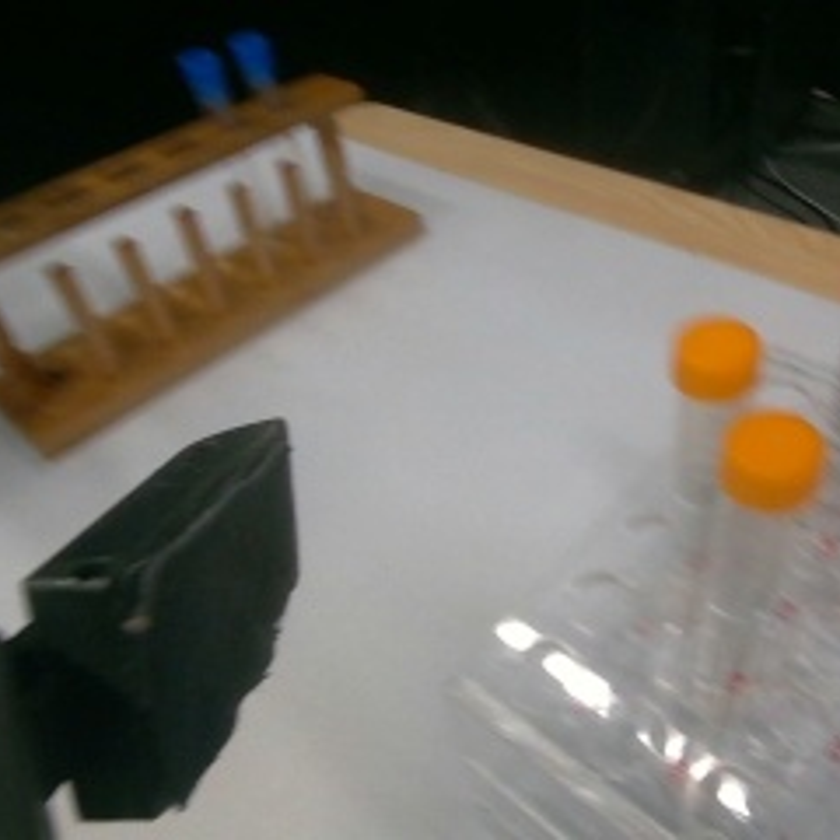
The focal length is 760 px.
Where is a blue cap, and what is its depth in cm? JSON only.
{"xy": [201, 64], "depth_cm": 35.3}
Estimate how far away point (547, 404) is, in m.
0.348
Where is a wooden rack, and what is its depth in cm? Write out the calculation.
Pixel: (68, 386)
Edge pixels: (111, 159), (204, 363)
Size in the image = sqrt((204 - 111)^2 + (363 - 159)^2) = 224 px
Physical size ≈ 10.6 cm
Distance = focal length * physical size / size in the image = 760 * 10.6 / 224 = 36.0 cm
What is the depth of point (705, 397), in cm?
17.9
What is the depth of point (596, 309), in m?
0.398
